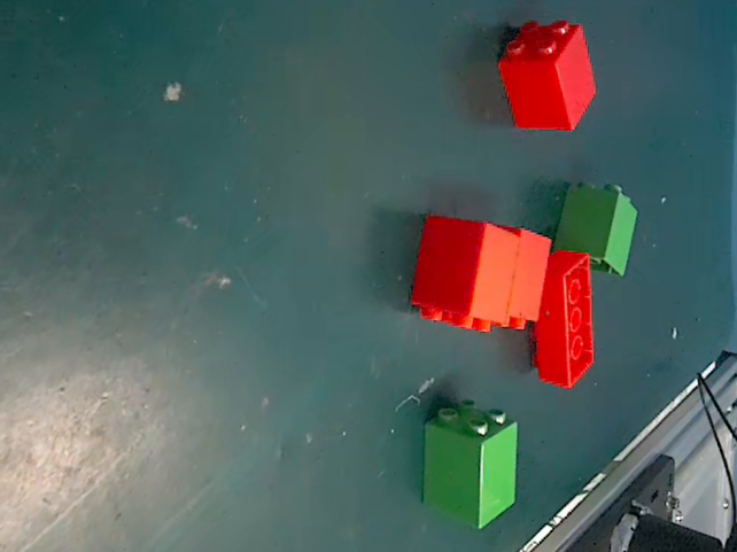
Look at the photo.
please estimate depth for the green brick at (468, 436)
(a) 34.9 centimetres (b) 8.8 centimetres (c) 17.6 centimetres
a

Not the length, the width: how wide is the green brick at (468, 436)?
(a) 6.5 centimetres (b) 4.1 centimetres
b

